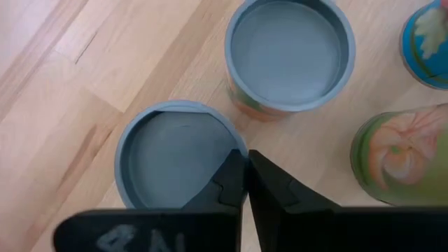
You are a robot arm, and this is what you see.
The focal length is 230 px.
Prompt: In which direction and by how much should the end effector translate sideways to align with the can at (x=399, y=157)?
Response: From here, 0.086 meters to the right.

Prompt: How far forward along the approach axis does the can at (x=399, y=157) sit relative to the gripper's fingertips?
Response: 0.014 meters.

